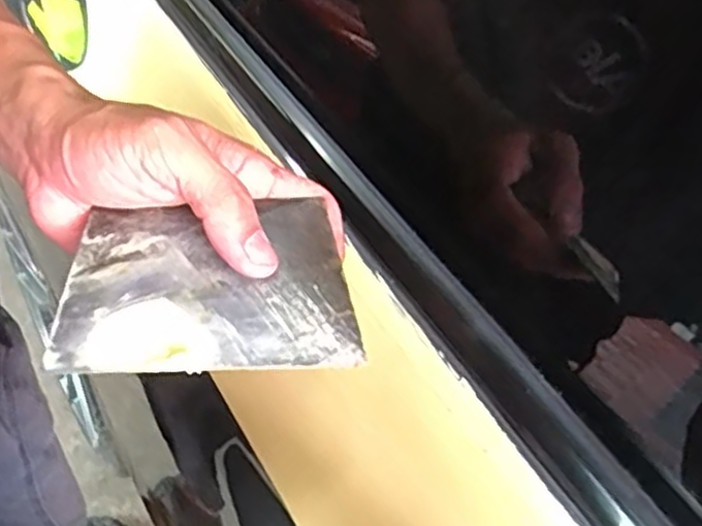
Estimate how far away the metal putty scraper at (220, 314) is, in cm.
30.3
